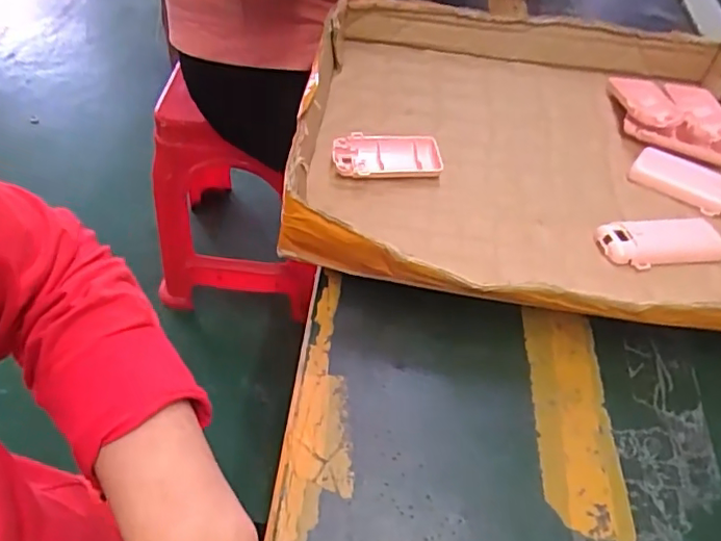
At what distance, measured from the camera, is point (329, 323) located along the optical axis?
43.9 centimetres

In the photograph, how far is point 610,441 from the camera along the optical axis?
0.399m

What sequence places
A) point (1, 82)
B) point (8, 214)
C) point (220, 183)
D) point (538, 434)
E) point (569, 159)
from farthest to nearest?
point (1, 82)
point (220, 183)
point (569, 159)
point (538, 434)
point (8, 214)

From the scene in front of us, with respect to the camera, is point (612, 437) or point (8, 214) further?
point (612, 437)

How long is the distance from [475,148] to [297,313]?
66.4 cm

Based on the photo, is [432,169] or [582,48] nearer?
[432,169]

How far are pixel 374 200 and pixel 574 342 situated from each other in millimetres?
196

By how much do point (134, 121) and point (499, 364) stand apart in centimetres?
132.6

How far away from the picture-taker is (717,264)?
0.489m

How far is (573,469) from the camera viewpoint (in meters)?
0.384

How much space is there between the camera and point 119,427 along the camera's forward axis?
0.279m

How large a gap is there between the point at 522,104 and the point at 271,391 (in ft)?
2.381

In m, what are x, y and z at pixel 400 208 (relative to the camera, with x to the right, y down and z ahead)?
(0.033, -0.052, 0.511)

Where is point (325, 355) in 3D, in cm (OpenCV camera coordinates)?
(-2.5, 6.0, 42.3)

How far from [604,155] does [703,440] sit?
277 mm

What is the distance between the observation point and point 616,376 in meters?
0.432

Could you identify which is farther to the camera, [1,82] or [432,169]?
[1,82]

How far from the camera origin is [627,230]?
491mm

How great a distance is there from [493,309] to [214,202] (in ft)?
3.464

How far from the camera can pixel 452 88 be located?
0.627 meters

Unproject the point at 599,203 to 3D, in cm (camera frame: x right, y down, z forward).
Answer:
(20.5, -5.8, 53.3)

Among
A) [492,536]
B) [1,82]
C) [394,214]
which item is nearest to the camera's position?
[492,536]

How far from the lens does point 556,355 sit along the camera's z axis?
437 millimetres
